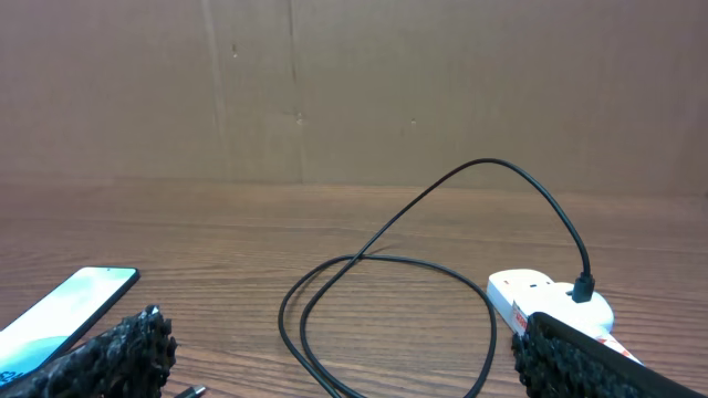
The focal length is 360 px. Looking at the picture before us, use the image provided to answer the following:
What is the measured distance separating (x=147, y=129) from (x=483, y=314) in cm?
63.9

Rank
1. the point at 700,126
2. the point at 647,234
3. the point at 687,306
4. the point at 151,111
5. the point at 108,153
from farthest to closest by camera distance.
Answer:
the point at 108,153 → the point at 151,111 → the point at 700,126 → the point at 647,234 → the point at 687,306

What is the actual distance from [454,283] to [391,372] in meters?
0.136

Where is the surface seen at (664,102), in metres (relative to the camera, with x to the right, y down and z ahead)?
(0.460, -0.140, 0.521)

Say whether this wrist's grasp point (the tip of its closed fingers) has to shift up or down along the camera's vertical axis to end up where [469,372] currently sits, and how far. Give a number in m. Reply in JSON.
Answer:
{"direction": "down", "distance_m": 0.109}

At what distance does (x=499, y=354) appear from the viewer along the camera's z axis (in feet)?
1.007

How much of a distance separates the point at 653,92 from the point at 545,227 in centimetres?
26.0

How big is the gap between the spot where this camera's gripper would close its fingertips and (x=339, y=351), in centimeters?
24.2

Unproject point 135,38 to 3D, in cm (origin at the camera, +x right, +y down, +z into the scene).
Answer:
(-36.0, -26.7, 59.5)

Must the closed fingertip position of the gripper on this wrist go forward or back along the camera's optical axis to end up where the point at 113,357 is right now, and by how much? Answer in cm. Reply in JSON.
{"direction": "back", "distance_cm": 2.3}

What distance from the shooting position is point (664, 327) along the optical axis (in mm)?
329

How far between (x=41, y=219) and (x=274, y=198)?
1.172 feet

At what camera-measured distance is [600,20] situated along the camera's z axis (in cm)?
49.3

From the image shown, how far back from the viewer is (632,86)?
0.519m

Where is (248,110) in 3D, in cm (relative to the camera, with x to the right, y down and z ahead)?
(-17.6, -15.0, 61.6)

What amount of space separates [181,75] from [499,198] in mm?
569

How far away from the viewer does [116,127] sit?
0.665m

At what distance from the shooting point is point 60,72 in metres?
0.638

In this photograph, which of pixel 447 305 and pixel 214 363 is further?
pixel 447 305

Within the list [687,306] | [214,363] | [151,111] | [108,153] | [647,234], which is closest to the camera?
[214,363]

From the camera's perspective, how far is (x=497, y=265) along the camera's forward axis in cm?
41.9

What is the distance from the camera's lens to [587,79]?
20.60 inches

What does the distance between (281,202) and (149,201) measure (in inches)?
8.88

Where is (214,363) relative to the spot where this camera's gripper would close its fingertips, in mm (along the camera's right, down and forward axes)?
(-117, 107, 211)

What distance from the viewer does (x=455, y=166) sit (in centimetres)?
60.3

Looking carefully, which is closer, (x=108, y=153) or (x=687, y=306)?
(x=687, y=306)

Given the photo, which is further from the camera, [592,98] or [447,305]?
[592,98]
